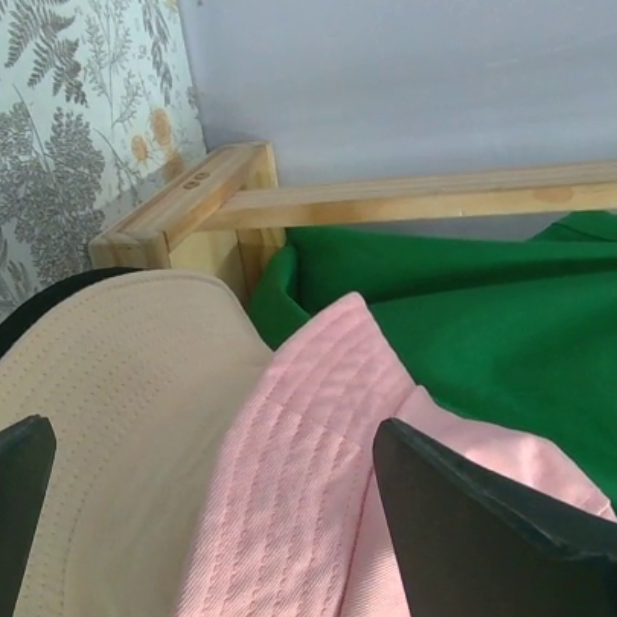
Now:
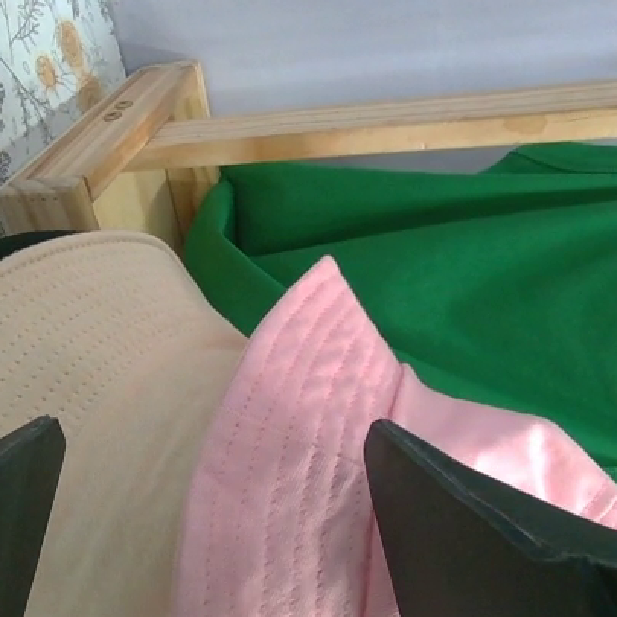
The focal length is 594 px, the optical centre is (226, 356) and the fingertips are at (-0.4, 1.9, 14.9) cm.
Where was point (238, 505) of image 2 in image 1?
[257, 463]
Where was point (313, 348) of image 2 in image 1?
[333, 358]
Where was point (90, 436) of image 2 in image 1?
[150, 422]
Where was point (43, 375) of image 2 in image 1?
[114, 376]
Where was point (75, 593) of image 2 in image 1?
[125, 536]
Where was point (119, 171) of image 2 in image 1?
[194, 229]
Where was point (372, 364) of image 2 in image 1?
[384, 377]
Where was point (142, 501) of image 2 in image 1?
[187, 469]
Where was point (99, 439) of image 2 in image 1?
[157, 424]
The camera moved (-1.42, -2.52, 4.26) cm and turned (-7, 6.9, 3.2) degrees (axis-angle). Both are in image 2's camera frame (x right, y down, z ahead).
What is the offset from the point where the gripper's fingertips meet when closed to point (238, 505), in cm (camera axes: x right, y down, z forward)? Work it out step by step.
Match in image 1: (257, 463)
Lens distortion: small
Without the rotation = (257, 463) rotated by (7, -6.9, -3.2) degrees = (189, 389)
Disparity in y = 389 - 505 = -116 px
Pixels from centre = 389 - 356 = 33 px
Depth = (focal length * move down - pixels from centre * move ahead) / disparity = (594 * (-2.52) - 33 * 4.26) / (-116) = (-1496.88 - 140.58) / (-116) = -1637.46 / (-116) = 14.1 cm
Right of the camera = (x - centre x) * depth / focal length = (238 - 226) * 14.1 / 594 = 0.3 cm
Down from the camera = (y - centre y) * depth / focal length = (505 - 356) * 14.1 / 594 = 3.5 cm
From the fingertips = (right, down, depth) - fingertips = (0.3, 3.5, 14.1) - (-0.4, 1.9, 14.9) = (0.7, 1.6, -0.8) cm
Between the fingers? yes
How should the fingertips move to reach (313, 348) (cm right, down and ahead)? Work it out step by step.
Match in image 1: (333, 358)
Lens distortion: small
Without the rotation = (333, 358) rotated by (7, -6.9, -3.2) degrees = (259, 282)
Disparity in y = 282 - 348 = -66 px
Pixels from centre = 282 - 356 = -74 px
Depth = (focal length * move down - pixels from centre * move ahead) / disparity = (594 * (-2.52) - (-74) * 4.26) / (-66) = (-1496.88 - (-315.24)) / (-66) = -1181.64 / (-66) = 17.9 cm
Right of the camera = (x - centre x) * depth / focal length = (313 - 226) * 17.9 / 594 = 2.6 cm
Down from the camera = (y - centre y) * depth / focal length = (348 - 356) * 17.9 / 594 = -0.2 cm
From the fingertips = (right, down, depth) - fingertips = (2.6, -0.2, 17.9) - (-0.4, 1.9, 14.9) = (3.0, -2.1, 3.0) cm
Between the fingers? no
